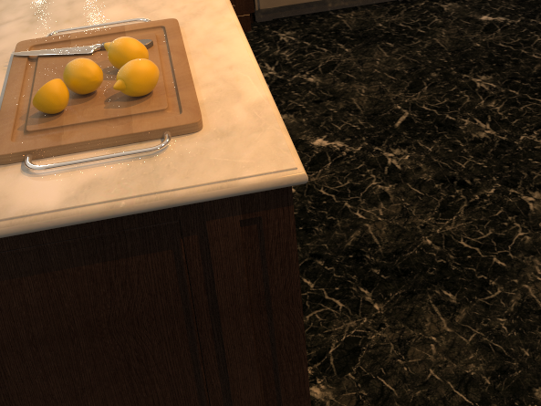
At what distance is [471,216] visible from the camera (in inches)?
107

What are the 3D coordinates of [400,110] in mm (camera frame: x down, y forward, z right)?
(-382, 3341, 539)

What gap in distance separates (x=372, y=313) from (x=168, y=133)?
1132 mm

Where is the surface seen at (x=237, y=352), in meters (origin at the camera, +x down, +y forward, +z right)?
(0.27, 1.55, -0.06)

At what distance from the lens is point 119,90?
1596mm

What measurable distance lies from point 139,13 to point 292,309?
3.01 ft

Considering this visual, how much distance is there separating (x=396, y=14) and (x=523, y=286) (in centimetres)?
219

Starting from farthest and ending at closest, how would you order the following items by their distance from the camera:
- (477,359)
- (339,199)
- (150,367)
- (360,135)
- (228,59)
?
(360,135) → (339,199) → (477,359) → (228,59) → (150,367)

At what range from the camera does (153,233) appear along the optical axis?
54.8 inches

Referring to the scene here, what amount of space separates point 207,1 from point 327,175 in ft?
3.60

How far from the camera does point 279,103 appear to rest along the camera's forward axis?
3.49 m

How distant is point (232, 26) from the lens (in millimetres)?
1882

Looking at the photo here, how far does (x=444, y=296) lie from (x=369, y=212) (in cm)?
47

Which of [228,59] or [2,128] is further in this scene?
[228,59]

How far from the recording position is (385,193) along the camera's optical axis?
2.86 metres

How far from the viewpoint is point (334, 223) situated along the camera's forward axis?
9.01 ft

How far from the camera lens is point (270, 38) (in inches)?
161

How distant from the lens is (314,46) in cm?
395

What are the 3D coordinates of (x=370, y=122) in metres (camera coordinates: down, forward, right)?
(-0.33, 3.28, 0.41)

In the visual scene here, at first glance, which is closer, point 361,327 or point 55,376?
point 55,376

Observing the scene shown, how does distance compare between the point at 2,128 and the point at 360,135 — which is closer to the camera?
the point at 2,128

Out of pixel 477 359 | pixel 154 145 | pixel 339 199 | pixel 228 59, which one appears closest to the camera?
pixel 154 145

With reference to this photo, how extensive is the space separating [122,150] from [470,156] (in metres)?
1.87
